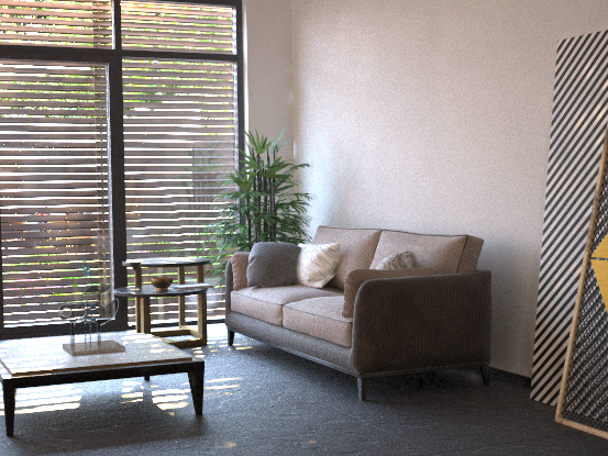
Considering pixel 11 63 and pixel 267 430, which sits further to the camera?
pixel 11 63

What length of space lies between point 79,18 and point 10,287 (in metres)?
2.35

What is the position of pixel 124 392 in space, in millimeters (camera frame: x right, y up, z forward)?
(-1074, -989, 5811)

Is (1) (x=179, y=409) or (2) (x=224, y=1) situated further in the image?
(2) (x=224, y=1)

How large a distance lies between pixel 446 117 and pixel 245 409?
2.50 m

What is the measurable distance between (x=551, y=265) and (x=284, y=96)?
4.03 metres

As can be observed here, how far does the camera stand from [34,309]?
8171mm

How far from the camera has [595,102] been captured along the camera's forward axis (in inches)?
204

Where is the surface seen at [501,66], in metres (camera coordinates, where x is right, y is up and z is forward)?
(1.21, 0.99, 6.01)

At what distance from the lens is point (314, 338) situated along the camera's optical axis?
19.9 ft

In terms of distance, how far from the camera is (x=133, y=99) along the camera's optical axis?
8463 millimetres

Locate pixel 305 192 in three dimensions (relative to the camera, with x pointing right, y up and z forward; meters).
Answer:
(0.01, 0.31, 8.71)

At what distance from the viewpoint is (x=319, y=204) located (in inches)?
333

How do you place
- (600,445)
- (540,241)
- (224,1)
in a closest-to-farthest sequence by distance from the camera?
(600,445) → (540,241) → (224,1)

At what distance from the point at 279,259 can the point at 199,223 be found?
179 centimetres

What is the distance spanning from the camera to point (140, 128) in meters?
8.49

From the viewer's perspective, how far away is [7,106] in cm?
803

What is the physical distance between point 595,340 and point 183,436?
85.5 inches

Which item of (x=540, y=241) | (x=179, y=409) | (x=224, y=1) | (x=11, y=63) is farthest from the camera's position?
(x=224, y=1)

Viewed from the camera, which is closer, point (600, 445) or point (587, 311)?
point (600, 445)

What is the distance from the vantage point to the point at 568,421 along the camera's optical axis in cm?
488

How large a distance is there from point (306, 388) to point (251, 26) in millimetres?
3992

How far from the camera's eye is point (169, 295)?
724 centimetres
